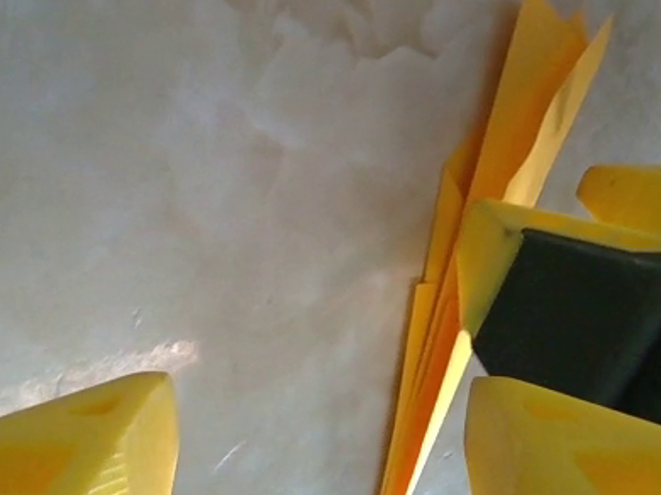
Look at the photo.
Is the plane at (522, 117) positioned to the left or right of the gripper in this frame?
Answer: right
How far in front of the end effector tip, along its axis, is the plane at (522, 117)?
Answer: 147 millimeters
